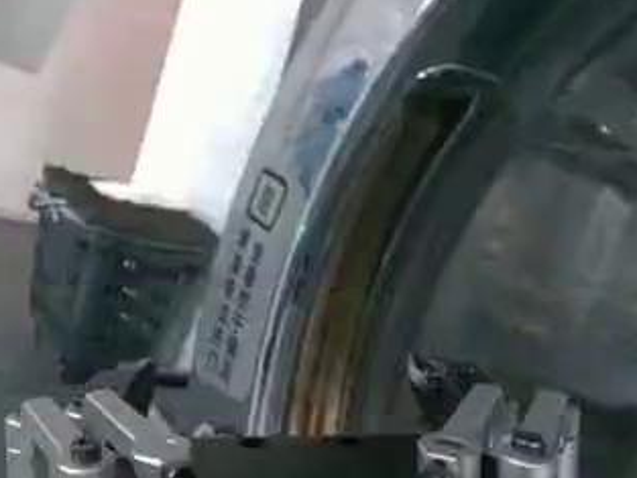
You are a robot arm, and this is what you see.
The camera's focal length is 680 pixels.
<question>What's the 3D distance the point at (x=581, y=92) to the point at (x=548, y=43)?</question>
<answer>2.1 cm</answer>
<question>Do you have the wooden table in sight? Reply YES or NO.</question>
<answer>NO</answer>
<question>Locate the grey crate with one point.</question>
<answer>(x=114, y=269)</answer>
